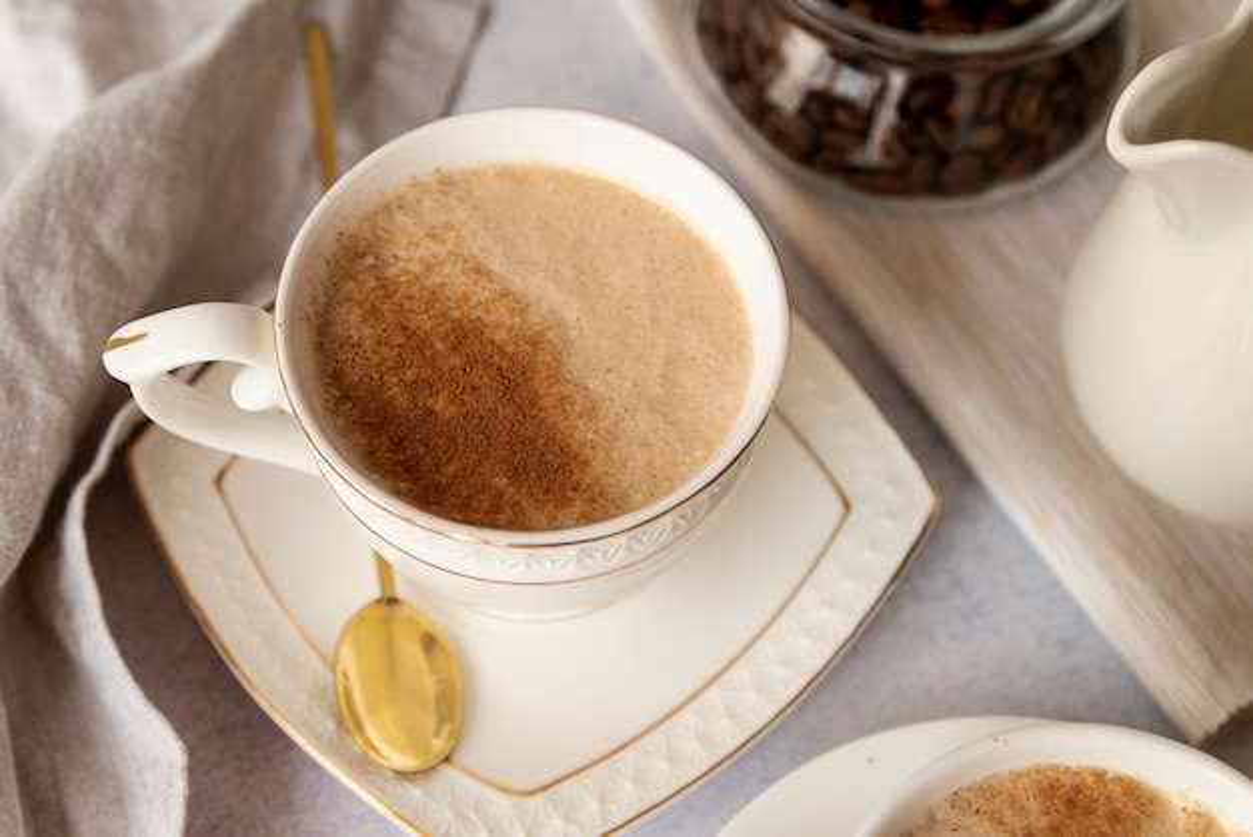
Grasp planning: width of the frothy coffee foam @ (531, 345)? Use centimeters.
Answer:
7.8 cm
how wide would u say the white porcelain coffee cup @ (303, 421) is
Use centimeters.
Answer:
8.6 cm
